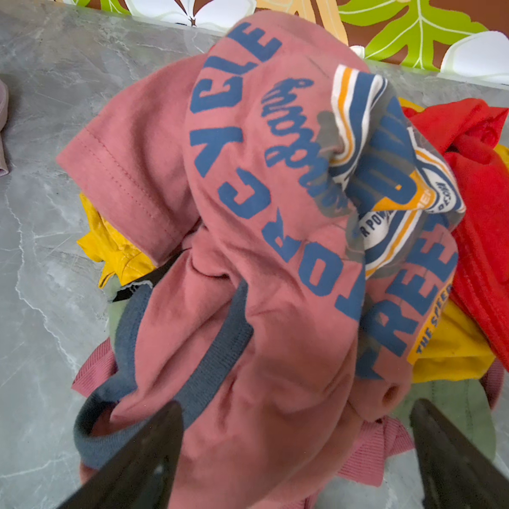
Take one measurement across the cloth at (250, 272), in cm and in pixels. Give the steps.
True size: about 20.5 cm
Edges: (86, 127), (397, 403)
Apparent size = sqrt((397 - 86)^2 + (403 - 127)^2) = 416 px
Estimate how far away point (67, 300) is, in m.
0.264
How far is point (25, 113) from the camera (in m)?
0.362
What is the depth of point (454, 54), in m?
0.390
